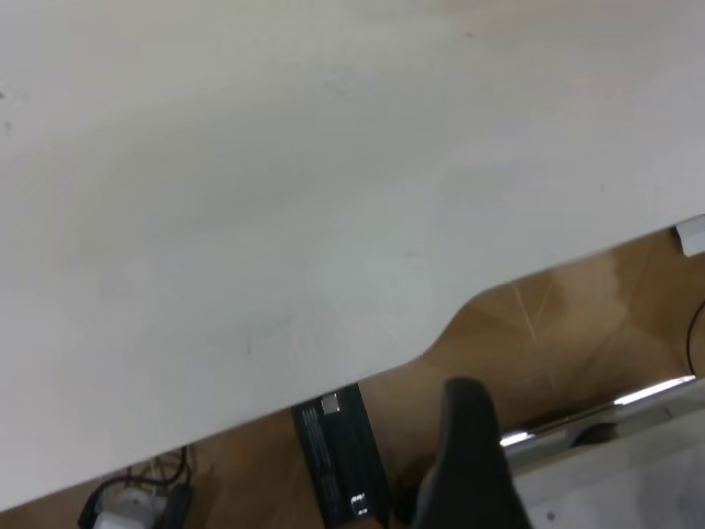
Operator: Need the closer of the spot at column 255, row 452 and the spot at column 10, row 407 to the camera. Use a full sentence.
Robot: Of the spot at column 10, row 407 and the spot at column 255, row 452, the one nearer the lens is the spot at column 10, row 407.
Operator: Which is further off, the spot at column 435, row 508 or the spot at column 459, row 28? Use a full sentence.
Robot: Of the pair the spot at column 435, row 508 and the spot at column 459, row 28, the one farther out is the spot at column 459, row 28.
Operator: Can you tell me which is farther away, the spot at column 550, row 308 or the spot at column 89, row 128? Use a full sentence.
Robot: Out of the spot at column 550, row 308 and the spot at column 89, row 128, the one further from the camera is the spot at column 550, row 308.
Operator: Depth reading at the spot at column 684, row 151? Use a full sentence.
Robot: From the viewpoint of this photo, the spot at column 684, row 151 is 17.3 inches away.
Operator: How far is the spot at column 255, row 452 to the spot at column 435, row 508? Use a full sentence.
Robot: Going straight from the spot at column 255, row 452 to the spot at column 435, row 508 covers 48.7 inches.
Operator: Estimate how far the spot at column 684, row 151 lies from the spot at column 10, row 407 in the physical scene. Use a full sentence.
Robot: The actual distance between the spot at column 10, row 407 and the spot at column 684, row 151 is close to 17.3 inches.
